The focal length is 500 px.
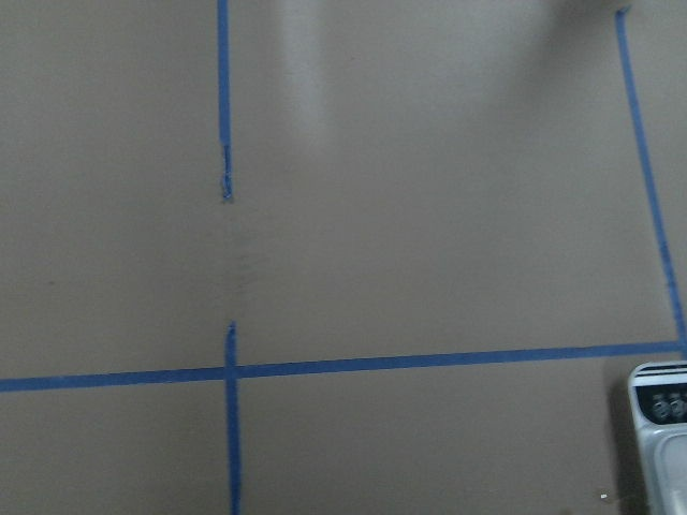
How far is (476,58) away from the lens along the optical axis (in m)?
0.485

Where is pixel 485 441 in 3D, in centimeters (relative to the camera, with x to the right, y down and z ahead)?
(11.8, 15.1, 41.7)

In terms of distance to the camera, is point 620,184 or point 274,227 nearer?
point 274,227

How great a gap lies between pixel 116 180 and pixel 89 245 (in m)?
0.060

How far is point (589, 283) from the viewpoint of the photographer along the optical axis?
1.478 ft

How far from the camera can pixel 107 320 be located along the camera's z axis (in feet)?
1.351

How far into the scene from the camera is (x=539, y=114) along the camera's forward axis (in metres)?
0.478

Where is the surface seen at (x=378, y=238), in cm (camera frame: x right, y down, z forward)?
(3.0, -1.9, 44.3)

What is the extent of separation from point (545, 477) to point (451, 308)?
15.9 centimetres

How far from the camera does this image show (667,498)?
389 millimetres

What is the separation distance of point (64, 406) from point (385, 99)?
1.251 ft

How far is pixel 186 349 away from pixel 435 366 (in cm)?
20.9

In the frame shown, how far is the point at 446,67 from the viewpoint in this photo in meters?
0.481

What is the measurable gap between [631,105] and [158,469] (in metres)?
0.541

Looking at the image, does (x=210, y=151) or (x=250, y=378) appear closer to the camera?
(x=250, y=378)

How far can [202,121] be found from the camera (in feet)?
1.479

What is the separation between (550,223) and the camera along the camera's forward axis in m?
0.458

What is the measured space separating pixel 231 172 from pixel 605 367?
372mm

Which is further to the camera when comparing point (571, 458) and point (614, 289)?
point (614, 289)

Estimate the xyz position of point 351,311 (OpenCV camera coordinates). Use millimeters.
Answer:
(6, 44, 429)

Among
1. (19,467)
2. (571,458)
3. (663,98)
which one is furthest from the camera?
(663,98)

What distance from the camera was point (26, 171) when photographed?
43.0 cm

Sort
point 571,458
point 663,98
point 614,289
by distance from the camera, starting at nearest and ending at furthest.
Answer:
point 571,458
point 614,289
point 663,98
